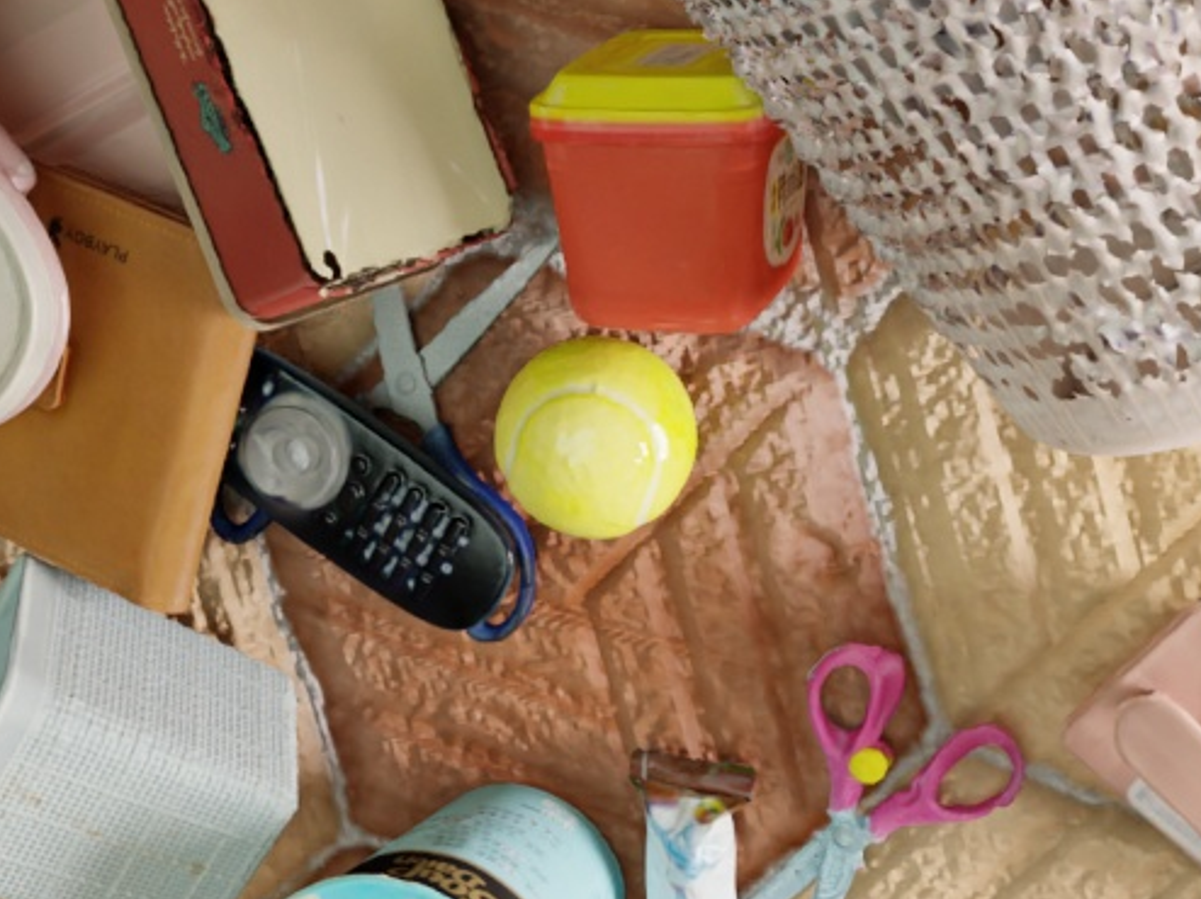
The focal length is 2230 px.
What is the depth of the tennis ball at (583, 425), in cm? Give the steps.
Opposite edges: (493, 437), (698, 437)
Physical size parallel to the image plane ≈ 6.6 cm
Size in pixels = 698 - 493 = 205 px
Distance from the camera = focal length × physical size / size in pixels = 2230 × 6.6 / 205 = 71.8 cm
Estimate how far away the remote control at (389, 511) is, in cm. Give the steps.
Opposite edges: (224, 463), (531, 593)
Physical size parallel to the image plane ≈ 11.3 cm
Size in pixels = √((531 - 224)² + (593 - 463)²) = 333 px
Distance from the camera = focal length × physical size / size in pixels = 2230 × 11.3 / 333 = 75.7 cm
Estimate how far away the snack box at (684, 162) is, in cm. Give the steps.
Opposite edges: (667, 28), (667, 332)
Physical size parallel to the image plane ≈ 9.2 cm
Size in pixels = 332 - 28 = 304 px
Distance from the camera = focal length × physical size / size in pixels = 2230 × 9.2 / 304 = 67.5 cm
